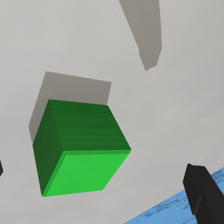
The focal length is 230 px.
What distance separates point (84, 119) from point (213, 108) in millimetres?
127

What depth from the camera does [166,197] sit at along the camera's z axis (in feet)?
1.07

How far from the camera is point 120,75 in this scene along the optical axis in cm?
13.7

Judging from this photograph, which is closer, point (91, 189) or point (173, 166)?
point (91, 189)

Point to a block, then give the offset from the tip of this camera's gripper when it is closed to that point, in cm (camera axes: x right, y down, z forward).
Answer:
(77,148), offset (-0.6, -1.1, -1.0)

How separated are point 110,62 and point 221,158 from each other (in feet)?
0.77

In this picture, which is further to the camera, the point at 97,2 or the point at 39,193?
the point at 39,193

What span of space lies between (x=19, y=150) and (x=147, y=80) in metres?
0.09

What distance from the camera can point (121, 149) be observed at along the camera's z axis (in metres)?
0.12

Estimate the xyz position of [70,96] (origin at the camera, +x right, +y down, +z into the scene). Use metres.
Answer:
(-0.024, -0.009, 0.134)

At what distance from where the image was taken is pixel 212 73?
0.17 metres

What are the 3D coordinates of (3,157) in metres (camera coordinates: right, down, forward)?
(-0.071, 0.030, 0.149)

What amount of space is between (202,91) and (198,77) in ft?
0.06

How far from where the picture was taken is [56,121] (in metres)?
0.12

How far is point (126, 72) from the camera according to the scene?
137 millimetres

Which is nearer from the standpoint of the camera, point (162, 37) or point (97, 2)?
point (97, 2)

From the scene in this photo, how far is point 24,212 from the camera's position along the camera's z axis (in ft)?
0.69

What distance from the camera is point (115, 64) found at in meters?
0.13
